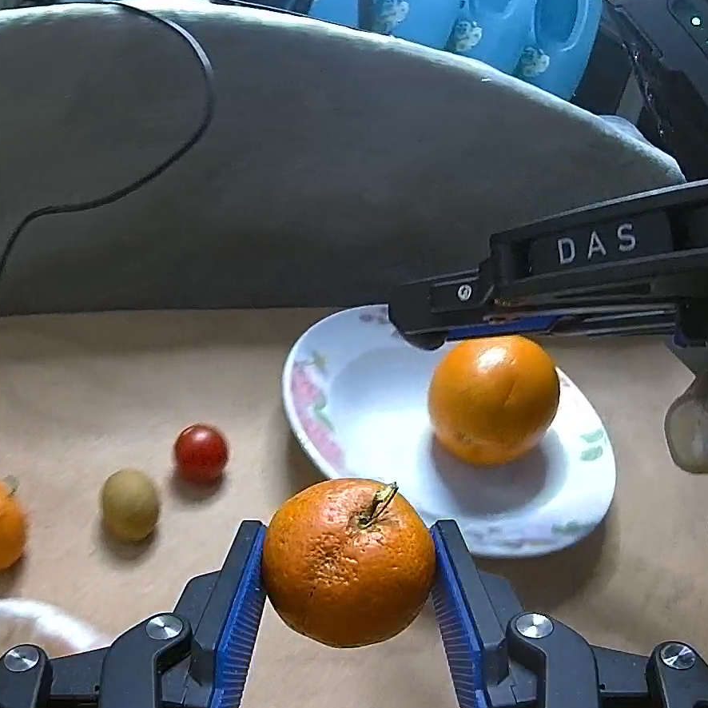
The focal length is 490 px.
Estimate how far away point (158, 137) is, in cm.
22.0
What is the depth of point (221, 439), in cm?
20.4
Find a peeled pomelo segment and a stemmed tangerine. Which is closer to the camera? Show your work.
Peeled pomelo segment: pixel (8, 624), depth ≈ 11.6 cm
Stemmed tangerine: pixel (349, 562), depth ≈ 9.6 cm
Compare the depths: 9.6 < 11.6
Closer to the camera: stemmed tangerine
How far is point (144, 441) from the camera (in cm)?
21.3
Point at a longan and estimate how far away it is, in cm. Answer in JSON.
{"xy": [129, 504], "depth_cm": 16.8}
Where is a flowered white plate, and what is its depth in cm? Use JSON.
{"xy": [328, 388], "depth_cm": 24.5}
